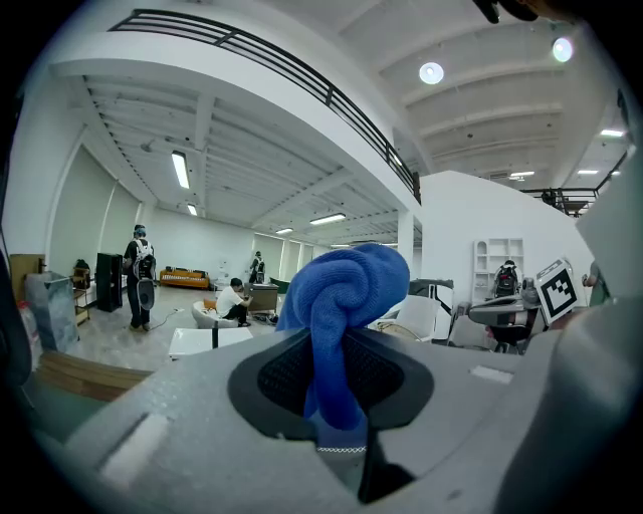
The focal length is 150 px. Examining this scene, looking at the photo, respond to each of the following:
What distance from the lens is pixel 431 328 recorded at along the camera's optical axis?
3.844 ft

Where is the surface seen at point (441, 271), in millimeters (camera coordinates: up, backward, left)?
(-354, -2746, -2483)

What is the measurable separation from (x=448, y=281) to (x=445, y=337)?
813mm

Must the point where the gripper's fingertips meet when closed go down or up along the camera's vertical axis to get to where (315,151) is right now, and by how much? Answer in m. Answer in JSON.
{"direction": "up", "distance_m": 1.421}

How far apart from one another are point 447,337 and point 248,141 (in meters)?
3.82

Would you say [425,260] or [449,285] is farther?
[425,260]

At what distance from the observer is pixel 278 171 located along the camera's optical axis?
7.559 ft

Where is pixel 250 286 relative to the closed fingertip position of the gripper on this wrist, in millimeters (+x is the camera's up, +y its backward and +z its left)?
(-720, -3345, 1781)

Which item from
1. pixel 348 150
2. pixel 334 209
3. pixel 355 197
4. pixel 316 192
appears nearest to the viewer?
pixel 348 150

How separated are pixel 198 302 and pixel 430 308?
3.64m

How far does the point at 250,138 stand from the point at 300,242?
4.59m

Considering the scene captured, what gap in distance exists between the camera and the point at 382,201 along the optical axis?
293.7 cm

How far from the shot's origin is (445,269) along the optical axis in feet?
8.81

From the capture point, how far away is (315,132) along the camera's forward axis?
3.985 feet

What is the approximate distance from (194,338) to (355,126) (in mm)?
3131

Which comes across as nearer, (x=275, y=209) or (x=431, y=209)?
(x=431, y=209)

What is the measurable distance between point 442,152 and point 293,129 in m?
6.43

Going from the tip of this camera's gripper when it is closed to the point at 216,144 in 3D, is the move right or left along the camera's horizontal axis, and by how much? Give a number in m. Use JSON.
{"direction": "left", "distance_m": 1.508}

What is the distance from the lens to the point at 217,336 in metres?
0.77

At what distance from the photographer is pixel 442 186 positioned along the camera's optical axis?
2.94 meters

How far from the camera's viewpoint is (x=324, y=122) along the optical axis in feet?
4.05

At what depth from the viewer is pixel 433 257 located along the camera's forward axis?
2.94 meters

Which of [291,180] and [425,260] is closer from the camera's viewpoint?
[291,180]

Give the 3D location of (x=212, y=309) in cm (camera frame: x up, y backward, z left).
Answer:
(-104.1, -242.0, 210.3)

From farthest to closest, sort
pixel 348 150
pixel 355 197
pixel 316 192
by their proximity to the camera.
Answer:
pixel 355 197
pixel 316 192
pixel 348 150

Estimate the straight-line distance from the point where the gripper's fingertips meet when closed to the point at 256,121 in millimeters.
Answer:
2087

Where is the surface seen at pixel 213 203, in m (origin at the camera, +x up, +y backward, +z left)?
(1.532, -3.820, 3.265)
